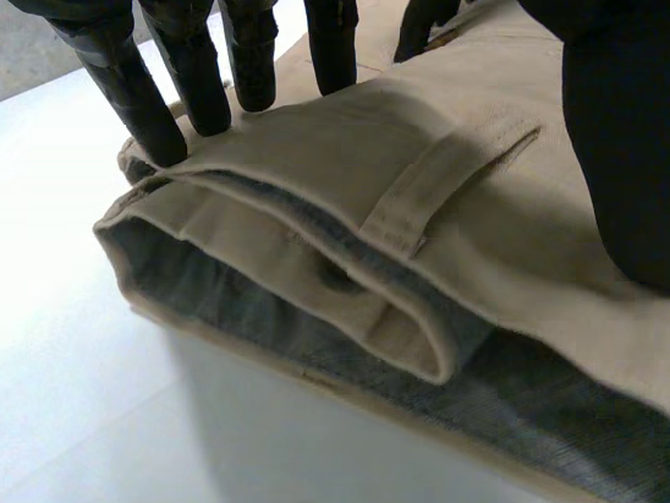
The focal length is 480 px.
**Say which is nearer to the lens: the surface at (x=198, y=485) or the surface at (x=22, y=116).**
the surface at (x=198, y=485)

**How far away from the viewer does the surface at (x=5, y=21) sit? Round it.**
51 cm

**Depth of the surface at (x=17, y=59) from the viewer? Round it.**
53 cm

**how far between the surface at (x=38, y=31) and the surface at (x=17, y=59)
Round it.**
4 cm

